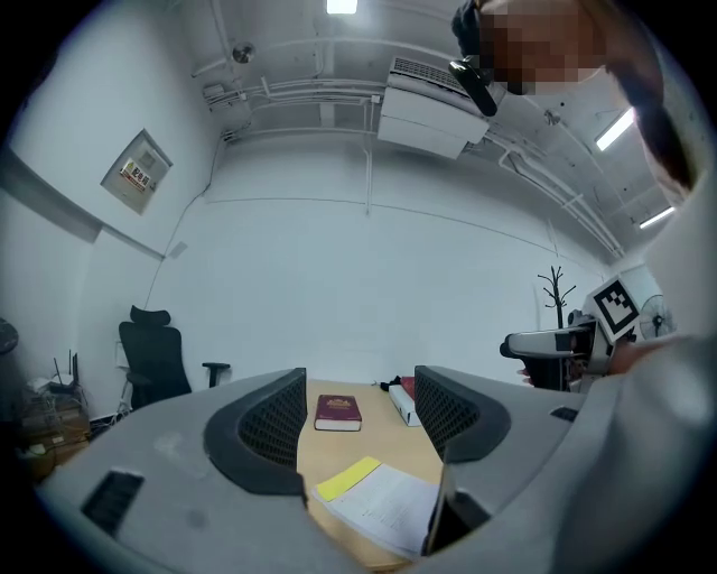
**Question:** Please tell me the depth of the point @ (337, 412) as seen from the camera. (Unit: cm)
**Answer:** 52.2

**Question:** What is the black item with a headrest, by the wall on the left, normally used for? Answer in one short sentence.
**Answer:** It is used for sitting on.

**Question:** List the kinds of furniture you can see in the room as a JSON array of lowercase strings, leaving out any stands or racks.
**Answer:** ["table", "chair"]

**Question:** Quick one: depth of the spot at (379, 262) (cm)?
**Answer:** 121.6

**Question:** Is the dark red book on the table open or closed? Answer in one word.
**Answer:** Closed

